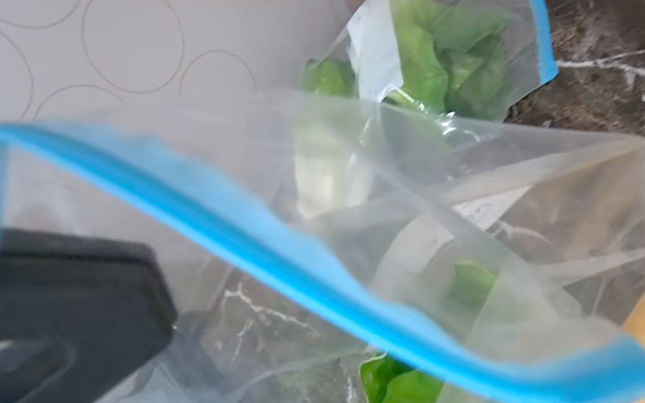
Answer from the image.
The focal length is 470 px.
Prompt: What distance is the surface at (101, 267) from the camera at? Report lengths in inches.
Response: 3.3 inches

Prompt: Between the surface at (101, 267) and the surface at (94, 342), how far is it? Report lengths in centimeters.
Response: 1.2 centimeters

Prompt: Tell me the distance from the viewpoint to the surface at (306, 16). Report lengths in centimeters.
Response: 67.9 centimeters

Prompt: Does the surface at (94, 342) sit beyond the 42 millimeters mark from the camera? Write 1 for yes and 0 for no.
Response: 1

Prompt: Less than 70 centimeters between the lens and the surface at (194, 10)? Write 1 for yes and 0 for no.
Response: 1

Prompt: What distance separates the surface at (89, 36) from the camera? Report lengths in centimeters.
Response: 54.4 centimeters

